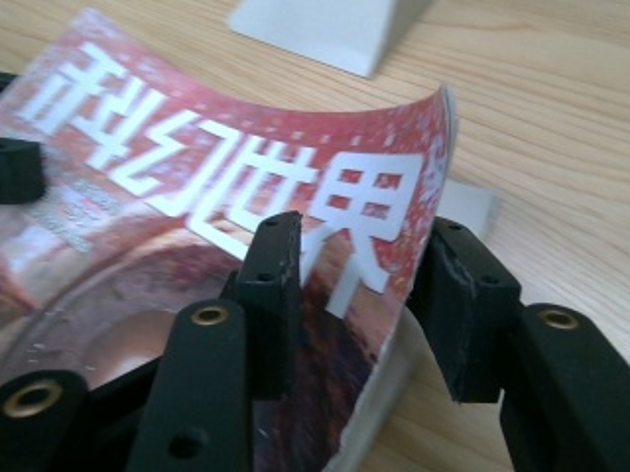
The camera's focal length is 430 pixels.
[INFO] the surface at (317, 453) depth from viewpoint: 3.3 in.
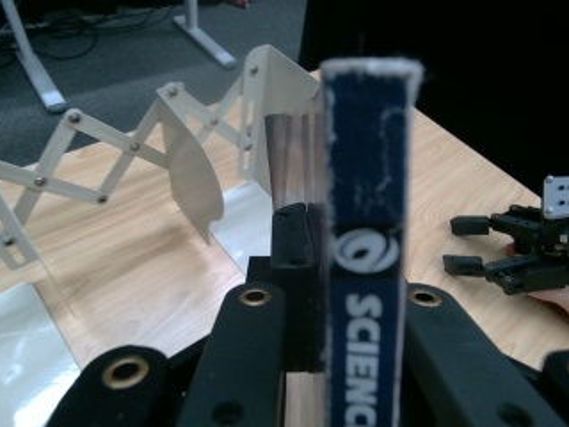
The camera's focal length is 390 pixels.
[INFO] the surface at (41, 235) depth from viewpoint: 14.8 in.
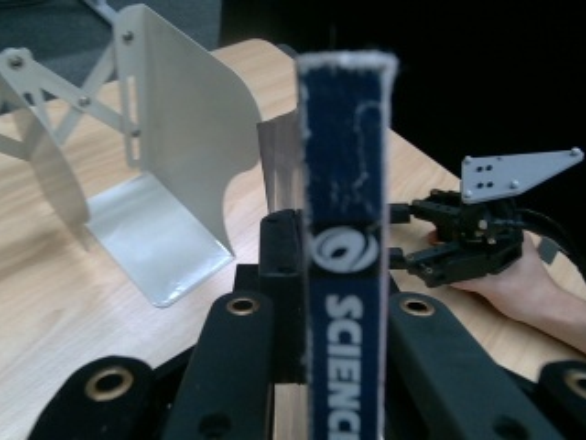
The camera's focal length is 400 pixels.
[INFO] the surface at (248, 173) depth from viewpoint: 17.3 in.
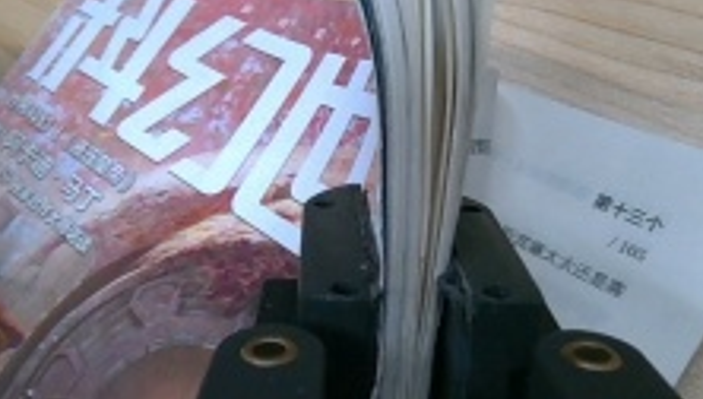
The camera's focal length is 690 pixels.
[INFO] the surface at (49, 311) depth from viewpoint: 6.1 in.
